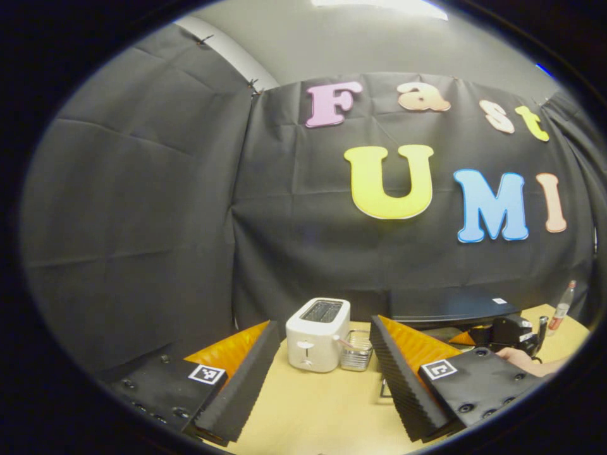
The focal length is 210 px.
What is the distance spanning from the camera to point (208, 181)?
29.09 inches

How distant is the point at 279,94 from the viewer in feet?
3.170

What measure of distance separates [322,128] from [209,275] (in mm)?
856

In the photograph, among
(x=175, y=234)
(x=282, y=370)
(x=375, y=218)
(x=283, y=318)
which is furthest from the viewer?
(x=283, y=318)

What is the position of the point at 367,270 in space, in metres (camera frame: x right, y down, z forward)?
(0.231, 0.178, 0.691)

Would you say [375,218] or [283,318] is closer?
[375,218]

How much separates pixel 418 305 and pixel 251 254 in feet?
2.345

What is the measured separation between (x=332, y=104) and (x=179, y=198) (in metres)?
0.845

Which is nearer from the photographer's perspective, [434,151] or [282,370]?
[282,370]

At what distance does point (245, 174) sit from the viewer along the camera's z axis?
2.961 ft

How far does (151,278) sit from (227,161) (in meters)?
0.638

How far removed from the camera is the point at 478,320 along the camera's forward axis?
26.6 cm

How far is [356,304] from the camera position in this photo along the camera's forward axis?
702 mm

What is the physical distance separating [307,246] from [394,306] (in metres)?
0.428

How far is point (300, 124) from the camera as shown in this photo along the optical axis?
0.876m

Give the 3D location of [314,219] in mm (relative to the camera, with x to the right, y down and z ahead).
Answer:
(42, -35, 778)

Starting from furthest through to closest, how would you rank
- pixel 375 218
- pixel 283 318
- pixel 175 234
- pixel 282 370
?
pixel 283 318, pixel 375 218, pixel 175 234, pixel 282 370

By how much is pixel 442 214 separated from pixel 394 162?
0.292m

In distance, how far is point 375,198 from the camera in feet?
2.282

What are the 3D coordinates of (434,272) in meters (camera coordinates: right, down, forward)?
(0.465, 0.183, 0.596)

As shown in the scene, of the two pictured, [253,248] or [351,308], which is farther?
[253,248]

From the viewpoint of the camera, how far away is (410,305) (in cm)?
61.6

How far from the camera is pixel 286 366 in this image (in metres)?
0.432
